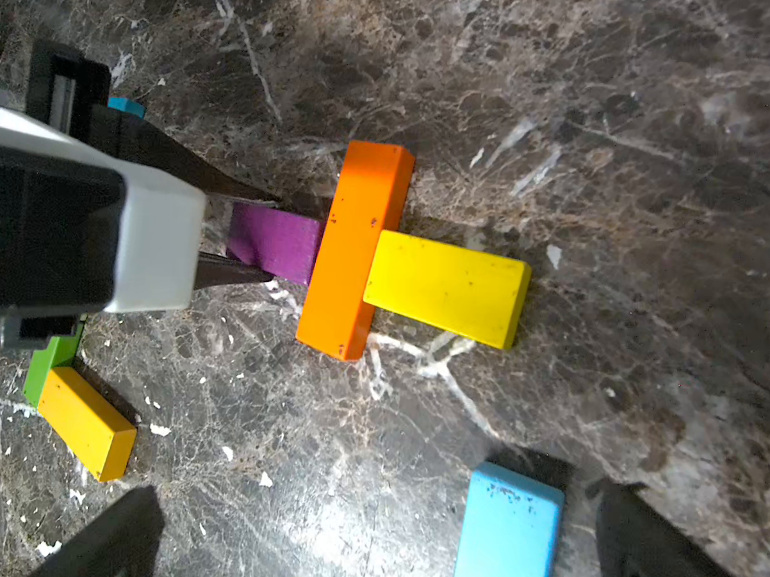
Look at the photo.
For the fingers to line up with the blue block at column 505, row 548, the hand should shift 4.3 cm right.
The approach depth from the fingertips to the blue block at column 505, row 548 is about 2.4 cm.
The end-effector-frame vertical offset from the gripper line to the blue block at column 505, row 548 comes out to 5.2 cm down.
